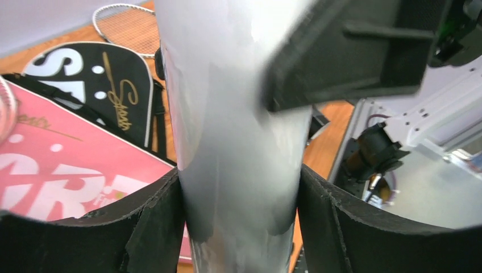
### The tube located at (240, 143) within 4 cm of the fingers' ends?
No.

